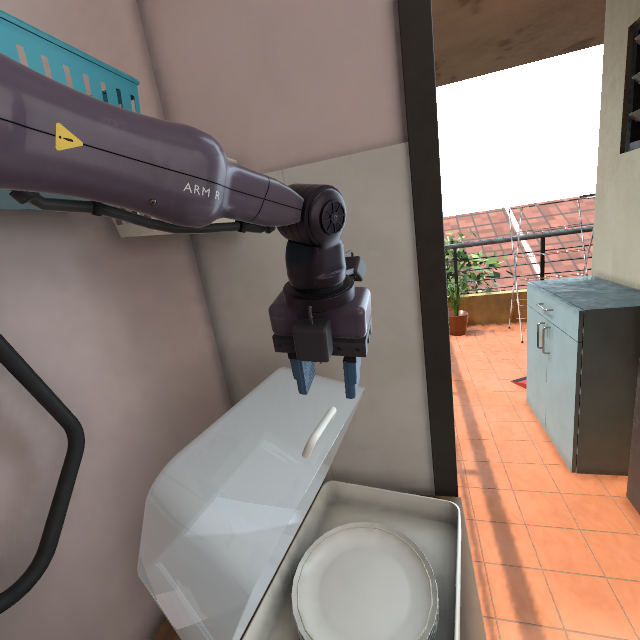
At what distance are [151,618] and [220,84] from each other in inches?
34.38

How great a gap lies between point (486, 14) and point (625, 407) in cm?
270.7

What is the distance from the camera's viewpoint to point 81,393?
433 millimetres

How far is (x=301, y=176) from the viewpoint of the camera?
58.0 centimetres

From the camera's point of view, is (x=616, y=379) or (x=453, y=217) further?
(x=453, y=217)

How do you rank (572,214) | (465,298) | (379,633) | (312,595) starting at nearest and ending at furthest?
(379,633)
(312,595)
(465,298)
(572,214)

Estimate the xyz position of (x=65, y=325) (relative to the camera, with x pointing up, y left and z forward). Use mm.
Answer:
(-7, 321, 420)

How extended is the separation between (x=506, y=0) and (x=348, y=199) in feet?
9.261

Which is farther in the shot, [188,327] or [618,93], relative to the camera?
[618,93]

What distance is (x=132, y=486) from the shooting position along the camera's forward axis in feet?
1.628

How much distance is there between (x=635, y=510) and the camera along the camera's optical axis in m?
1.434

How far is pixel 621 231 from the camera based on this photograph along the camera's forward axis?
1.730 metres

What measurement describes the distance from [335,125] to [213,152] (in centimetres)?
42.6

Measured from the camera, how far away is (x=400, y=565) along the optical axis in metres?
0.517

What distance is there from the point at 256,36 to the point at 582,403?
6.201ft

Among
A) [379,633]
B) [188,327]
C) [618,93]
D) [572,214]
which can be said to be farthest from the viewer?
[572,214]

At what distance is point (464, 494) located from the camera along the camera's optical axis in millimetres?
1649

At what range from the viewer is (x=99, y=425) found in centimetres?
45.3

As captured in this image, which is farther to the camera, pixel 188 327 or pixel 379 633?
pixel 188 327

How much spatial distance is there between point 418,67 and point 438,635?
2.603ft

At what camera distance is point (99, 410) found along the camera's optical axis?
455 mm

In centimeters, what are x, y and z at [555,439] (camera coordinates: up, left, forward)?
(-66.5, -131.0, 185.4)

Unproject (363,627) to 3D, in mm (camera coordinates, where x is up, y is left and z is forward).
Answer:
(-410, -58, 444)
